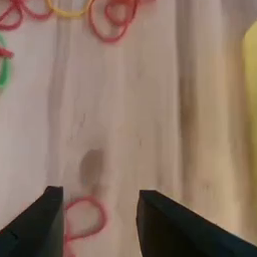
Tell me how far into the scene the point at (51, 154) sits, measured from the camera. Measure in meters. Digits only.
0.209
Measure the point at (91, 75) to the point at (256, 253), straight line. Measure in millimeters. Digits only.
189
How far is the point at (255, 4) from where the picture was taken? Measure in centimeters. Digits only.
32.2
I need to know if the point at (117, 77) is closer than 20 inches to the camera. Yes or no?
yes
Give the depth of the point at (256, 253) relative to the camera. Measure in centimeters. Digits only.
6.7
